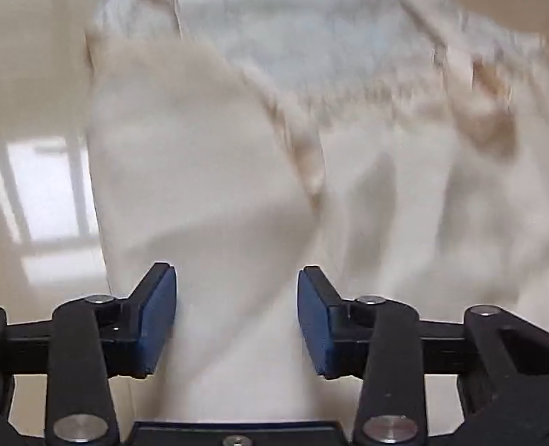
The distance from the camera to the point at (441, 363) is 99 mm.
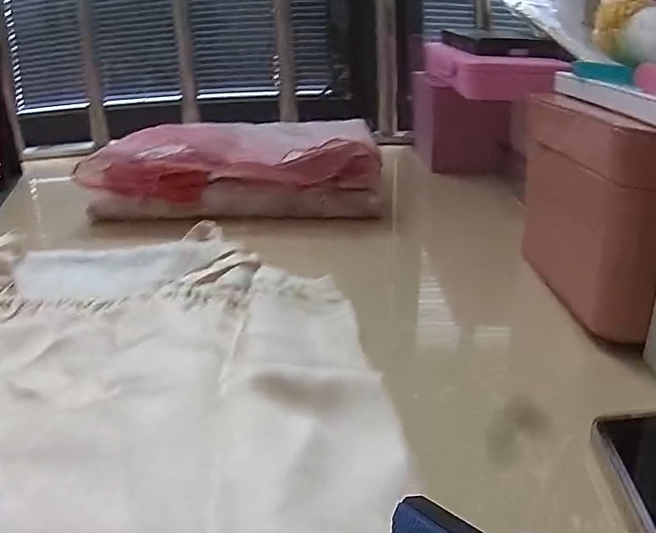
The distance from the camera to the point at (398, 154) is 841 mm.
